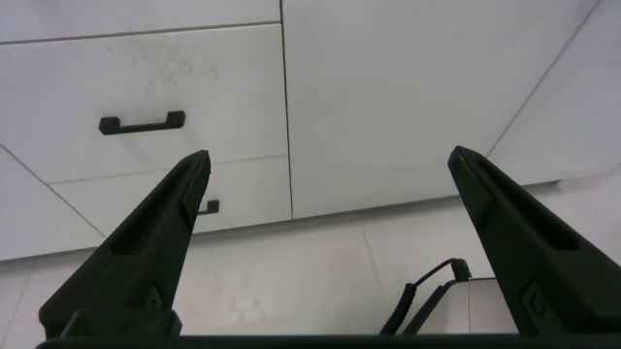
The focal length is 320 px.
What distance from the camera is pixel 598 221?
32.17 inches

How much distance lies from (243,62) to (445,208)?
663 mm

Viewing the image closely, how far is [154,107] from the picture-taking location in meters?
0.42

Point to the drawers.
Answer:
(143, 123)

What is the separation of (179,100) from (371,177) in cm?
36.0

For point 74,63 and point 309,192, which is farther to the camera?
point 309,192

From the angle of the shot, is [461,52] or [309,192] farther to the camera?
[309,192]

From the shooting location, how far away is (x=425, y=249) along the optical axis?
76.6 centimetres

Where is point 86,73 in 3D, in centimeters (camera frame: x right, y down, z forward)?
(-25.9, -12.3, 37.1)

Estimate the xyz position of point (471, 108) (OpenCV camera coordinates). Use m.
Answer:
(0.258, -0.113, 0.509)

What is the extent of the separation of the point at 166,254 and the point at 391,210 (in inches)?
30.81

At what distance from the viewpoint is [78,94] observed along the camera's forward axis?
391 mm

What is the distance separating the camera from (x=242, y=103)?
429 millimetres

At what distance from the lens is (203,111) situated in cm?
43.1

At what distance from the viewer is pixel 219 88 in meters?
0.41

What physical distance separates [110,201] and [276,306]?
0.38m

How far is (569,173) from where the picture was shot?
0.75 m

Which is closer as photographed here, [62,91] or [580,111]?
[62,91]
